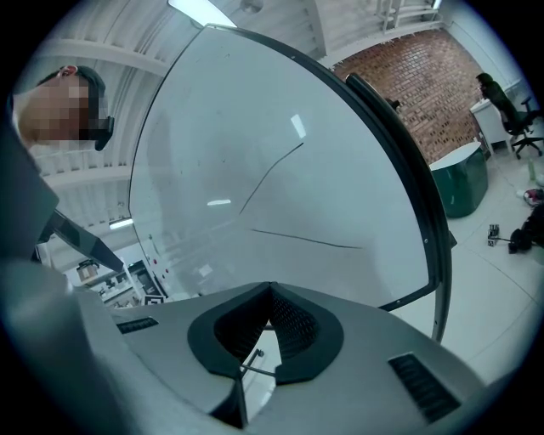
Estimate the distance between the camera and the spot at pixel (360, 262). In cm, please.
~14.9 cm
Please report how much more distance separates the camera from the spot at pixel (171, 149) than from the spot at pixel (356, 180). In cm, please.
~13.2 cm
Order the spot at pixel (165, 138) and the spot at pixel (211, 118) by distance to the camera: which is closest?
The spot at pixel (211, 118)
The spot at pixel (252, 230) is how far from the camera? In cm, please.
~20.9 cm
I need the actual distance from the spot at pixel (165, 138) to the spot at pixel (252, 230), not the on-screen one. In cm, please.
~37.5 cm
How far off is the spot at pixel (189, 256) from whoever took this picture? In cm, please.
~32.2 cm
Measure the spot at pixel (360, 262) to the spot at pixel (189, 256), straight line. In cm, please.
~39.6 cm
